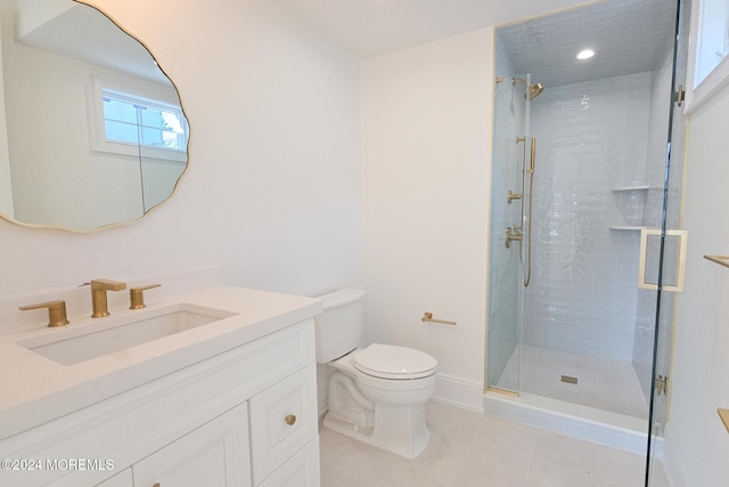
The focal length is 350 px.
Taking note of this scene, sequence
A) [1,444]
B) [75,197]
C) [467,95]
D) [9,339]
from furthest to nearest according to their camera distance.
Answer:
[467,95]
[75,197]
[9,339]
[1,444]

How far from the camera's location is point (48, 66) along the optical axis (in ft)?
3.58

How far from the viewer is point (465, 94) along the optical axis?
224cm

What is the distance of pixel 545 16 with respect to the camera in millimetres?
2004

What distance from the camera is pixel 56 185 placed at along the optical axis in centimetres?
112

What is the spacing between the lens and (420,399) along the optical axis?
183cm

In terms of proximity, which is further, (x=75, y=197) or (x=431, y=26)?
(x=431, y=26)

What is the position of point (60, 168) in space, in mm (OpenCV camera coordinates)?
(-971, -240, 1128)

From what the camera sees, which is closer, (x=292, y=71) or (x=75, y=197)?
(x=75, y=197)

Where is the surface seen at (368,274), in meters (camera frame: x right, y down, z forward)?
(0.03, 0.23, 2.68)

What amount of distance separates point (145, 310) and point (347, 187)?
1565 mm

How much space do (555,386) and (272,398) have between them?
223 cm

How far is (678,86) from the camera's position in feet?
5.42

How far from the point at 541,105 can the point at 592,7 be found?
1.18 m

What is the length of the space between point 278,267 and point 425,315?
1.10 metres

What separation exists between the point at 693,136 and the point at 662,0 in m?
0.92

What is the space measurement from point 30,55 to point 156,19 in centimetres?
46

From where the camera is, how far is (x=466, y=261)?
91.0 inches

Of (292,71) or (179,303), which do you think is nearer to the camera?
(179,303)

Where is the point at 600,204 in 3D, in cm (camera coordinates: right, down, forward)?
(194, -32, 289)

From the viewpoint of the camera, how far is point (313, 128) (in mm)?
2137

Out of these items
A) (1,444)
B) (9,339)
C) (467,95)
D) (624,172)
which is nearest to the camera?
(1,444)

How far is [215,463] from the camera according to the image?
92cm
